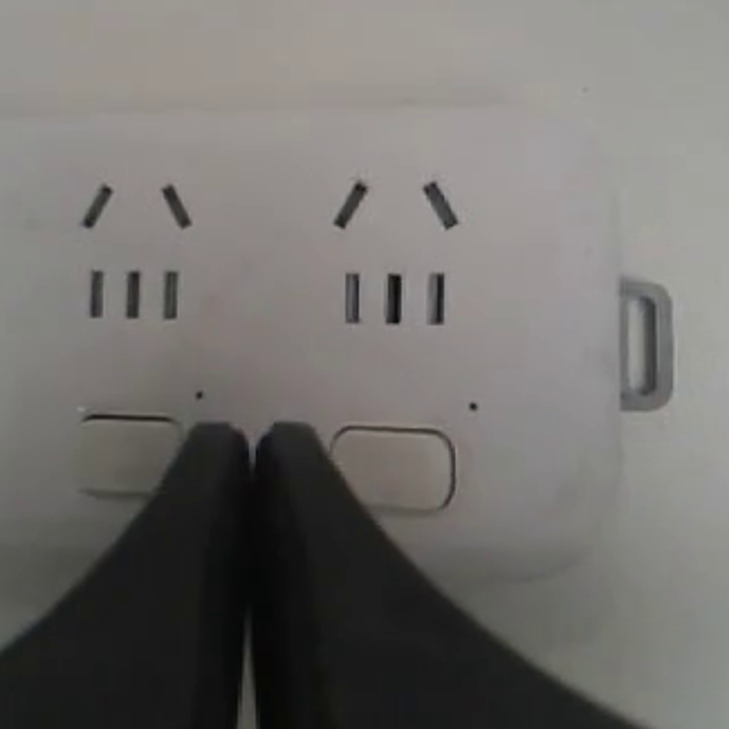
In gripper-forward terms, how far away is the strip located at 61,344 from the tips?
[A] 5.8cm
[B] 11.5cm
[A] 5.8cm
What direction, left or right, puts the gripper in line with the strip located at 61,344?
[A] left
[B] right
[A] left
